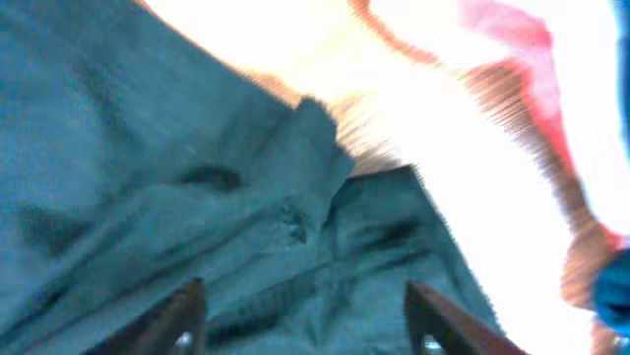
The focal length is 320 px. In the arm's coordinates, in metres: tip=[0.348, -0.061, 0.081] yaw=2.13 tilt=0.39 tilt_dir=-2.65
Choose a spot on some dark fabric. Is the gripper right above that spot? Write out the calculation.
Dark fabric: pixel (173, 182)
Where the gripper would land: (308, 237)
Gap right in the picture: about -0.073 m
Gap up in the picture: about 0.028 m
Picture right, in the arm's axes = (cos(yaw), sin(yaw)) = (cos(2.13), sin(2.13)) = (-0.531, 0.848)
Picture up, in the arm's axes = (-sin(yaw), cos(yaw)) = (-0.848, -0.531)
Move = gap right * picture right + gap up * picture up = -0.073 * (-0.531, 0.848) + 0.028 * (-0.848, -0.531) = (0.015, -0.077) m
New position = tip + move = (0.348, -0.061) + (0.015, -0.077) = (0.363, -0.138) m
Distance to move = sqrt(0.015^2 + (-0.077)^2) = 0.078 m
Lined up (within 0.02 m)? 0.078 >= 0.02, so no
